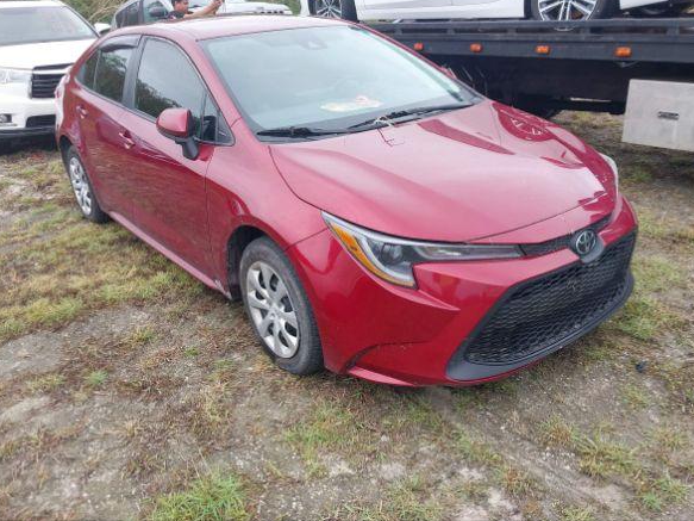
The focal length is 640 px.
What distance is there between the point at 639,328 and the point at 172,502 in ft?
7.74

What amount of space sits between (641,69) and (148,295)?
4108 millimetres

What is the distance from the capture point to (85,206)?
519 centimetres

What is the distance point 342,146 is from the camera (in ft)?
9.64

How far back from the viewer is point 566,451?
2.52m

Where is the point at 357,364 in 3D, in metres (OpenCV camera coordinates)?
(0.04, 0.43, 2.67)

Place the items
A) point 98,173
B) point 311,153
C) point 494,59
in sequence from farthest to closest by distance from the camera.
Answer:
1. point 494,59
2. point 98,173
3. point 311,153

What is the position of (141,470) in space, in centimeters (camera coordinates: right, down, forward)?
(-81, 83, 256)

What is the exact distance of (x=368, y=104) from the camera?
11.0ft

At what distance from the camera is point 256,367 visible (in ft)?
10.3

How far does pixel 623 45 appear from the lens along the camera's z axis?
4.72 meters

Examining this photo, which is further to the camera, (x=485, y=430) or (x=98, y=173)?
(x=98, y=173)

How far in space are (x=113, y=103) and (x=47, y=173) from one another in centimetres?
293

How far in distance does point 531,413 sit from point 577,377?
36cm

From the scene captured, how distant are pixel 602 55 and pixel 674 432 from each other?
3.27 metres

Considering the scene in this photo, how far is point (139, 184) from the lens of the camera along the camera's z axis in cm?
391

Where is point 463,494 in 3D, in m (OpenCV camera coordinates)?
(0.43, 0.85, 2.35)

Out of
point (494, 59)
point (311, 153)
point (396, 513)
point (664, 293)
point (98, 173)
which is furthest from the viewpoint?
point (494, 59)

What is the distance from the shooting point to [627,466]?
2.42 m

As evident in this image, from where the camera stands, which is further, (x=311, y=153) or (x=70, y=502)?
(x=311, y=153)

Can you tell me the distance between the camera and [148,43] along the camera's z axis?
393 cm

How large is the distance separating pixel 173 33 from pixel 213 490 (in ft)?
8.34

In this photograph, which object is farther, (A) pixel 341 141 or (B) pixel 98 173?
(B) pixel 98 173
